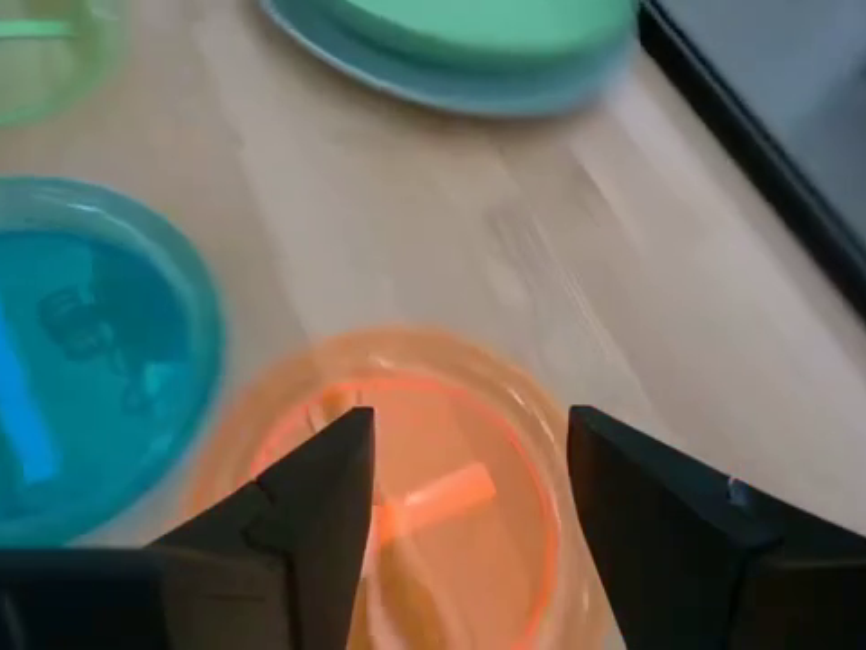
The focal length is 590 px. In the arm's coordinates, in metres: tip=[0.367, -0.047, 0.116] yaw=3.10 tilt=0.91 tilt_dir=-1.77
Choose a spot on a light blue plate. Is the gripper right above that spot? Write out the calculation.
Light blue plate: pixel (536, 92)
Where the gripper would land: (373, 550)
Error right in the picture ≈ 0.084 m
Error up in the picture ≈ 0.250 m
Picture right, in the arm's axes = (cos(yaw), sin(yaw)) = (cos(3.10), sin(3.10)) = (-0.999, 0.042)
Picture up, in the arm's axes = (-sin(yaw), cos(yaw)) = (-0.042, -0.999)
Move = error right * picture right + error up * picture up = 0.084 * (-0.999, 0.042) + 0.250 * (-0.042, -0.999) = (-0.094, -0.246) m
Goal = tip + move = (0.367, -0.047) + (-0.094, -0.246) = (0.273, -0.293) m
Distance to move = sqrt((-0.094)^2 + (-0.246)^2) = 0.263 m
Lined up (within 0.02 m)? 0.263 >= 0.02, so no
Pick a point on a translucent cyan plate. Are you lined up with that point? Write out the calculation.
Translucent cyan plate: pixel (31, 340)
Where the gripper would land: (373, 550)
Error right in the picture ≈ -0.136 m
Error up in the picture ≈ 0.071 m
Picture right, in the arm's axes = (cos(yaw), sin(yaw)) = (cos(3.10), sin(3.10)) = (-0.999, 0.042)
Picture up, in the arm's axes = (-sin(yaw), cos(yaw)) = (-0.042, -0.999)
Move = error right * picture right + error up * picture up = -0.136 * (-0.999, 0.042) + 0.071 * (-0.042, -0.999) = (0.133, -0.077) m
Goal = tip + move = (0.367, -0.047) + (0.133, -0.077) = (0.500, -0.124) m
Distance to move = sqrt(0.133^2 + (-0.077)^2) = 0.154 m
Lined up (within 0.02 m)? 0.154 >= 0.02, so no
